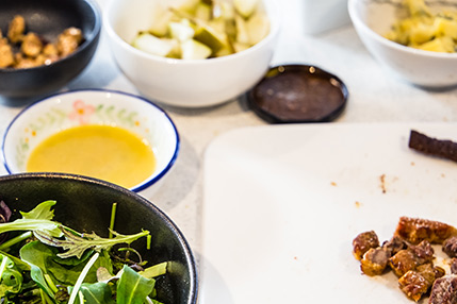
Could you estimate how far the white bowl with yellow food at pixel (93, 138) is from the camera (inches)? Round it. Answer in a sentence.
The range from the camera to the white bowl with yellow food at pixel (93, 138) is 25 inches.

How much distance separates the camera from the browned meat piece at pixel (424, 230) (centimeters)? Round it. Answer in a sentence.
The browned meat piece at pixel (424, 230) is at a depth of 56 centimeters.

